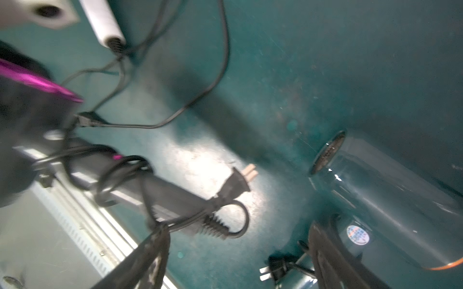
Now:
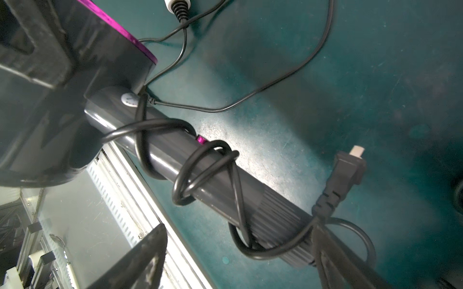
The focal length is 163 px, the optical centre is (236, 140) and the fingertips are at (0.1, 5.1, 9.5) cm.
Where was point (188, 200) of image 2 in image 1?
[112, 202]
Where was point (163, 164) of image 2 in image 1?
[85, 179]
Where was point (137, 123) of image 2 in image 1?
[62, 151]
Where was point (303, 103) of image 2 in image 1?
[219, 113]
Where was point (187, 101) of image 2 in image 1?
[131, 121]
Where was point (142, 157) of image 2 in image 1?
[67, 176]
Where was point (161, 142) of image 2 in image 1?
[84, 163]
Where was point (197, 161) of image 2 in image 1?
[111, 173]
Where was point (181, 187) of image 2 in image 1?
[99, 192]
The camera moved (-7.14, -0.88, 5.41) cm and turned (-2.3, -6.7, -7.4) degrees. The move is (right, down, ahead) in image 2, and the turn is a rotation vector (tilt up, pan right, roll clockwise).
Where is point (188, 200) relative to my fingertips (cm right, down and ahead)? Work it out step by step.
In image 1: (112, 202)
Lens distortion: small
Without the rotation = (112, 202) rotated by (2.3, 6.7, 7.4) degrees = (135, 176)
Shift in x = 135 - 188 = -53 px
Pixels from centre = 135 - 236 = -101 px
Depth = (focal length * move right - pixels from centre * move ahead) / shift = (163 * (-7.14) - (-101) * 5.41) / (-53) = (-1163.82 - (-546.41)) / (-53) = -617.41 / (-53) = 11.6 cm
Right of the camera ≈ -3.4 cm
Down from the camera ≈ 4.0 cm
Offset = (right, down, depth) - fingertips = (-3.4, 4.0, 11.6) - (0.1, 5.1, 9.5) = (-3.5, -1.1, 2.1) cm
Between the fingers? no
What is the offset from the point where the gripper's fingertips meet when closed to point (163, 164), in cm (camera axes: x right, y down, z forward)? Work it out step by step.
In image 1: (85, 179)
Lens distortion: small
Without the rotation = (85, 179) rotated by (2.3, 6.7, 7.4) degrees = (115, 152)
Shift in x = 115 - 163 = -48 px
Pixels from centre = 115 - 236 = -121 px
Depth = (focal length * move right - pixels from centre * move ahead) / shift = (163 * (-7.14) - (-121) * 5.41) / (-48) = (-1163.82 - (-654.61)) / (-48) = -509.21 / (-48) = 10.6 cm
Right of the camera ≈ -4.8 cm
Down from the camera ≈ 1.4 cm
Offset = (right, down, depth) - fingertips = (-4.8, 1.4, 10.6) - (0.1, 5.1, 9.5) = (-4.9, -3.7, 1.1) cm
Between the fingers? no
